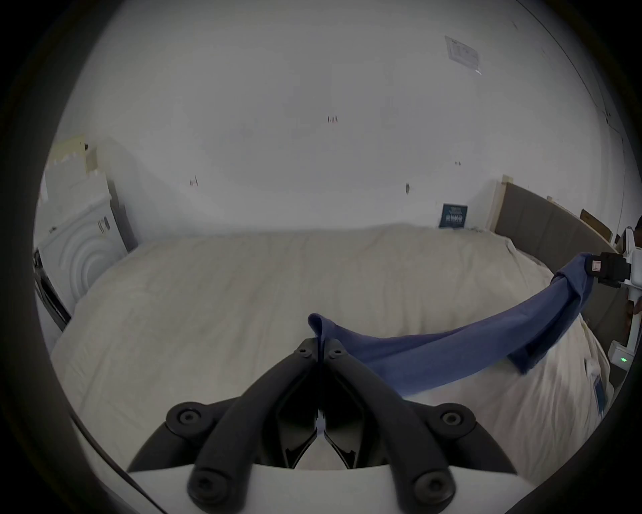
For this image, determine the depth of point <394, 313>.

Point <394, 313> sits about 39 cm away.

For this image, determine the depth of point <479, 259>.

Point <479, 259> sits about 55 cm away.

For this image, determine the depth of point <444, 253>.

Point <444, 253> sits about 59 cm away.

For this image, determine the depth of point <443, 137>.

Point <443, 137> sits about 63 cm away.

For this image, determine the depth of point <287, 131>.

Point <287, 131> sits about 63 cm away.

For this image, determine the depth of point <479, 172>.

Point <479, 172> sits about 70 cm away.

